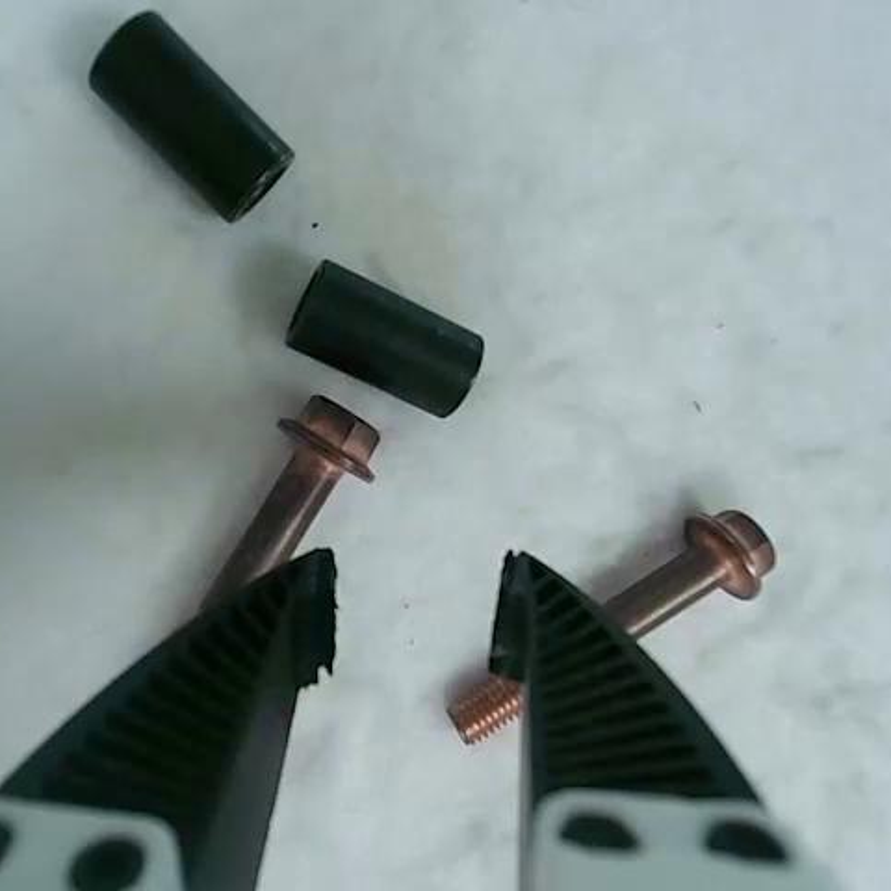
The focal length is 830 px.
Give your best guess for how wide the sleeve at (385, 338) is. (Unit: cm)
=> 1.7 centimetres
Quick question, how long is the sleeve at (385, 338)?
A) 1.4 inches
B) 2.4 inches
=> A
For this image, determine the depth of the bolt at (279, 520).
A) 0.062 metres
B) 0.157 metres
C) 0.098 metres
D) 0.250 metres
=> B
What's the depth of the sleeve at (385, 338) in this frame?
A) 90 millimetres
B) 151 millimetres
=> B
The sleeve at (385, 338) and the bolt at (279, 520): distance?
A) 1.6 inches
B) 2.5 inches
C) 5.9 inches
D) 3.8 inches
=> A
